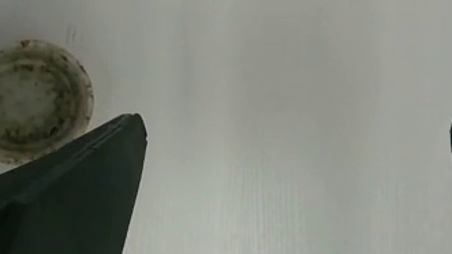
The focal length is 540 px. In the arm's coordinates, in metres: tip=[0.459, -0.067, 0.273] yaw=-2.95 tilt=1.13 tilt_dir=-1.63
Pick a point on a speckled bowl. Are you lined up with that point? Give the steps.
Speckled bowl: at (26, 97)
Going straight down, the gripper lands at: (132, 149)
Gap right in the image ≈ -0.068 m
Gap up in the image ≈ 0.031 m
Image right, in the arm's axes = (cos(yaw), sin(yaw)) = (cos(-2.95), sin(-2.95)) = (-0.982, -0.190)
Image up, in the arm's axes = (-sin(yaw), cos(yaw)) = (0.190, -0.982)
Move = gap right × image right + gap up × image up = -0.068 × (-0.982, -0.190) + 0.031 × (0.190, -0.982) = (0.073, -0.018) m
Goal = tip + move = (0.459, -0.067) + (0.073, -0.018) = (0.532, -0.085) m
Length of the move = √(0.073² + (-0.018)²) = 0.075 m
Lined up (within 0.02 m)? 0.075 ≥ 0.02, so no
